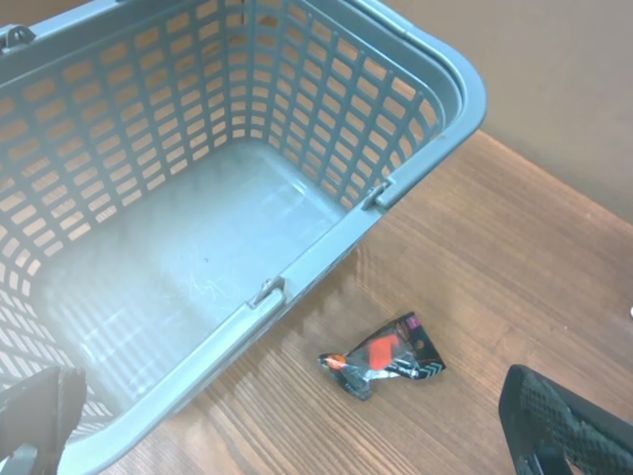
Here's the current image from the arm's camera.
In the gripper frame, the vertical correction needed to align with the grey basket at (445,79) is 35 millimetres up.
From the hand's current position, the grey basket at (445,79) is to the right.
